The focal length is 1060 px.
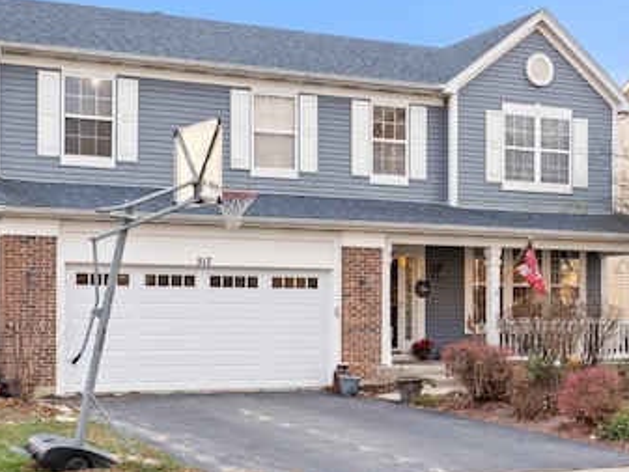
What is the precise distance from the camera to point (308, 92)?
67.6 feet

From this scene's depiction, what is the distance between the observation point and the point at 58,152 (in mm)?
18533

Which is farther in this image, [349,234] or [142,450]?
[349,234]

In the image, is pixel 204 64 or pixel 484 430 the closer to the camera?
pixel 484 430

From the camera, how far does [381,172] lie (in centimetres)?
2152

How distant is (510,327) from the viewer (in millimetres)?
18696

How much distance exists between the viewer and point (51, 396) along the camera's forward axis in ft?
56.2

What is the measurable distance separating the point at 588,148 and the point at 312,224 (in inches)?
296

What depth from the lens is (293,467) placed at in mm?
11021

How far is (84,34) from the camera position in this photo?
19437 mm

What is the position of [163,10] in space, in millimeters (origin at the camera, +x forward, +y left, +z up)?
(23982, 3458, 5164)

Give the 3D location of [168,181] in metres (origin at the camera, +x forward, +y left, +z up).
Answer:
(19.53, 2.69, 1.00)

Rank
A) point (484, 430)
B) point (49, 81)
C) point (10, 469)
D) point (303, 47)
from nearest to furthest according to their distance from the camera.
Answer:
point (10, 469) < point (484, 430) < point (49, 81) < point (303, 47)

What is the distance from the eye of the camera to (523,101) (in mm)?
22508

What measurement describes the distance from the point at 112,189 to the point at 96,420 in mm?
5916

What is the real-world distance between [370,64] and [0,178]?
321 inches

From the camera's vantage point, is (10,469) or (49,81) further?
(49,81)

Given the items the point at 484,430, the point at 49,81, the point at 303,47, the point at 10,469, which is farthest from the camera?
the point at 303,47

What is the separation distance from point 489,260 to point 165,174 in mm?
6558

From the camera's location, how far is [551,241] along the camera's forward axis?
70.6 ft

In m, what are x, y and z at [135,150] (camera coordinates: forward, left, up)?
(19.14, 3.25, 1.56)

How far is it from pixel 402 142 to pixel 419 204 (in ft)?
4.31

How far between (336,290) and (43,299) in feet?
17.7
